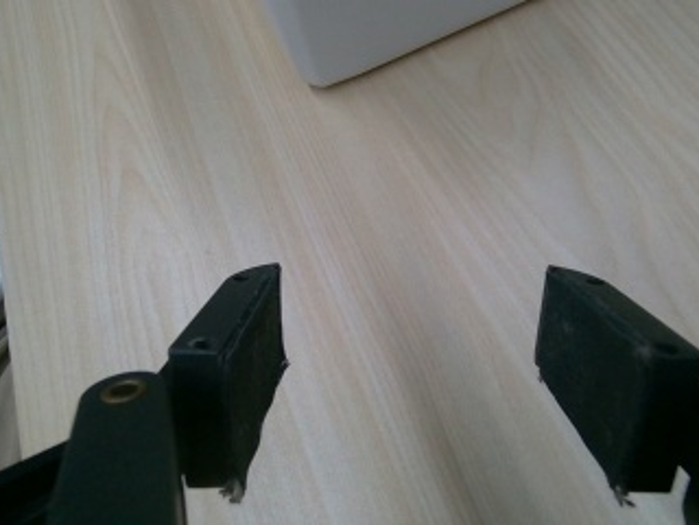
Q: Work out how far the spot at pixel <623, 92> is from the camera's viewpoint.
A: 20.6 centimetres from the camera.
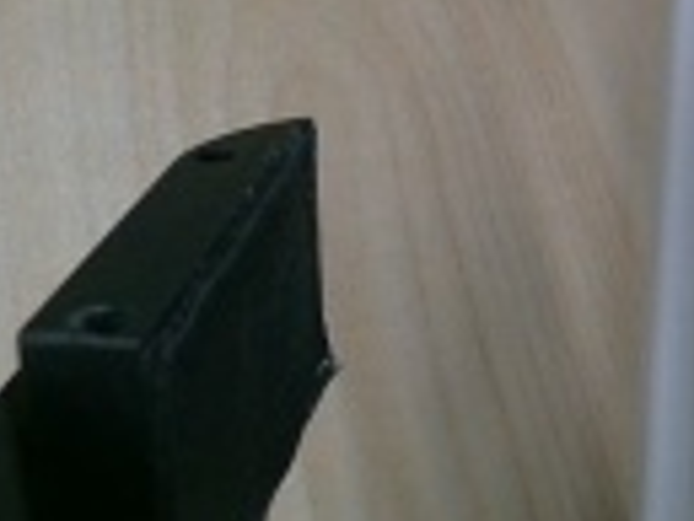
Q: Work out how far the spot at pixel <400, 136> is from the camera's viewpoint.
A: 15.8 centimetres from the camera.
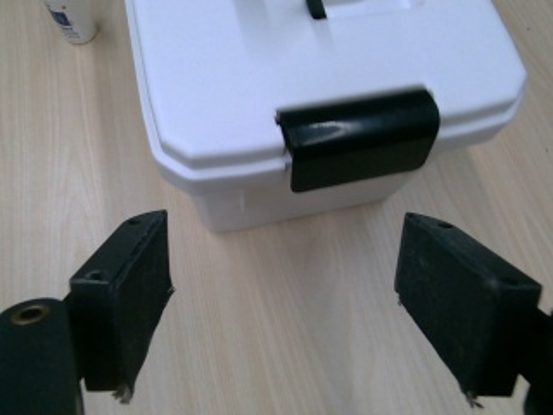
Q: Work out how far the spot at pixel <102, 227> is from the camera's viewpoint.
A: 28.3 centimetres from the camera.
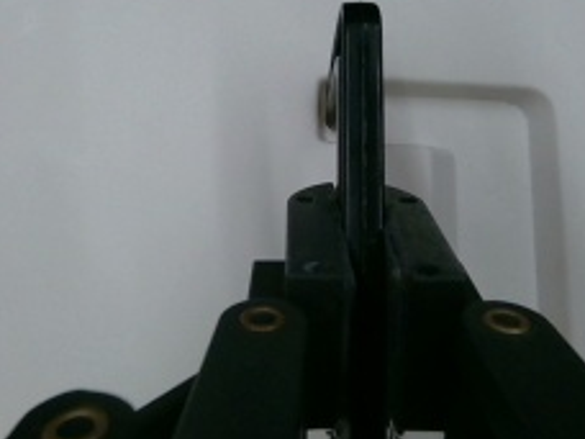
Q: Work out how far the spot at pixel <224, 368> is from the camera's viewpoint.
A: 6.4 centimetres from the camera.
